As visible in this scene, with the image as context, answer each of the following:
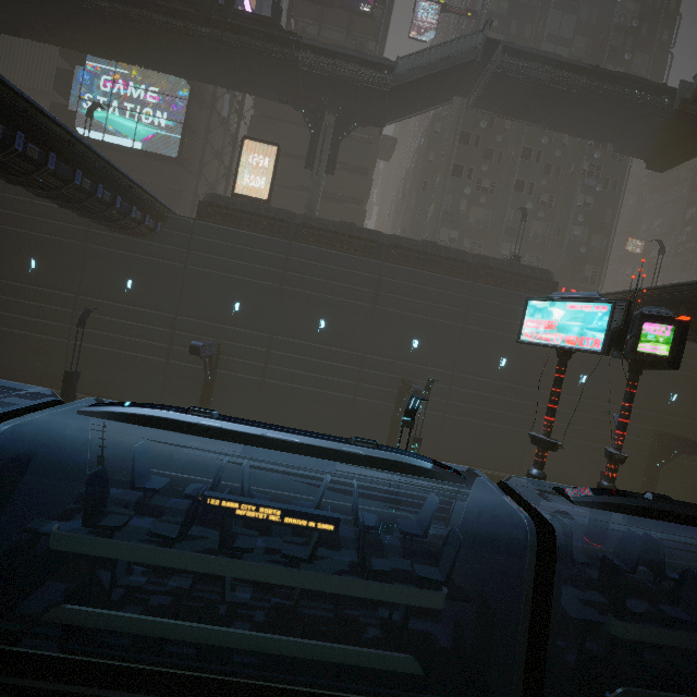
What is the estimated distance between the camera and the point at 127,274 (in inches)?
847

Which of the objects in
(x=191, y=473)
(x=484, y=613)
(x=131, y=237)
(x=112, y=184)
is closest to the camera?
(x=484, y=613)

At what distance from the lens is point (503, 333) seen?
22.9 m

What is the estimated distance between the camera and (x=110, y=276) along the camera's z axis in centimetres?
2145

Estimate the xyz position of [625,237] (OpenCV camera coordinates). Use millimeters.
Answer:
(55075, -21965, 69250)

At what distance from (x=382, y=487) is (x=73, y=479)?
13.2m

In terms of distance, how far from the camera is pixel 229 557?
535cm

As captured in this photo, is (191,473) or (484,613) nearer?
(484,613)

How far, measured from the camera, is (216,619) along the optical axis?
638 centimetres

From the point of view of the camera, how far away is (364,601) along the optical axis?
24.4 ft

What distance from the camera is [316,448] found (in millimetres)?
5699

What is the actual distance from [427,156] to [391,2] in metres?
13.6

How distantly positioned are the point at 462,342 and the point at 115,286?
22.2 metres

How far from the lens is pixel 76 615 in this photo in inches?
187

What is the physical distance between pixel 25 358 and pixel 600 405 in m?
37.0

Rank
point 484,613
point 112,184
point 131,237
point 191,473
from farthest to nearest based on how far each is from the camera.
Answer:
1. point 131,237
2. point 112,184
3. point 191,473
4. point 484,613

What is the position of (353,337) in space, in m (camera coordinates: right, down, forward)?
(0.32, -0.74, 22.52)

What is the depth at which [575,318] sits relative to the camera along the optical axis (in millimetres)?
10211

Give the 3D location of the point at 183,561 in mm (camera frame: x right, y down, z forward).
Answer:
(-2282, 2945, 4820)

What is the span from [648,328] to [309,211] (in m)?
20.6

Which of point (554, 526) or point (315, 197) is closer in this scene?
point (554, 526)

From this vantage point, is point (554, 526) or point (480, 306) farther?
point (480, 306)

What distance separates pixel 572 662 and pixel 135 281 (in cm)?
2519
